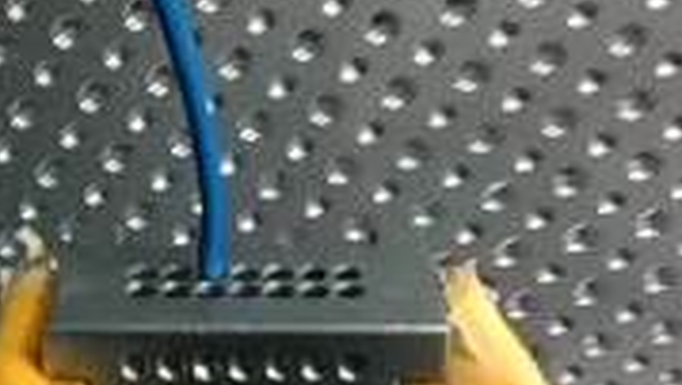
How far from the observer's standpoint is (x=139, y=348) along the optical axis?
11.6 centimetres

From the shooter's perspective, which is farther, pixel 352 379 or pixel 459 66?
pixel 459 66

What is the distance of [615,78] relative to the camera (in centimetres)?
31.4

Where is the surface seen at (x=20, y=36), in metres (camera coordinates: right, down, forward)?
(-0.084, -0.041, 0.295)

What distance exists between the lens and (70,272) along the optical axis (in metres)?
0.12

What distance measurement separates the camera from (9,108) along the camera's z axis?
306 mm

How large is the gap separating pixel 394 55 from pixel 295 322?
0.644 ft

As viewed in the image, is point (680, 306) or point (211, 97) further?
point (680, 306)

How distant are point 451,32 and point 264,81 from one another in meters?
0.05

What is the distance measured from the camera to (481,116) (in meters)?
0.32

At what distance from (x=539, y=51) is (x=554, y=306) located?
0.273 ft

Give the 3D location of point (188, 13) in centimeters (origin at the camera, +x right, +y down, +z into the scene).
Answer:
(-4.0, -4.7, 29.6)

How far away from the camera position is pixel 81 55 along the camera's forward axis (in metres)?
0.30

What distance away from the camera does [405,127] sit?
1.042 ft

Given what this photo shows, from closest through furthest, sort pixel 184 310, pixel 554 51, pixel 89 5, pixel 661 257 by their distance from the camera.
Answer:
pixel 184 310
pixel 89 5
pixel 554 51
pixel 661 257

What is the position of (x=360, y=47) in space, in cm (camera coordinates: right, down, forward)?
(0.5, -3.8, 30.4)

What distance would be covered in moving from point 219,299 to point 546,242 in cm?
23.2

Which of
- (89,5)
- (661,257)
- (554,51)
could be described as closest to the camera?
(89,5)

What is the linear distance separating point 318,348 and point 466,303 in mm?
22

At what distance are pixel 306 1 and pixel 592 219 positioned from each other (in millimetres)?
107

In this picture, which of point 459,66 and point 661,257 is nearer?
point 459,66

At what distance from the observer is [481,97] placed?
0.32 metres

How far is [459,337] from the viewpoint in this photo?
0.411 ft
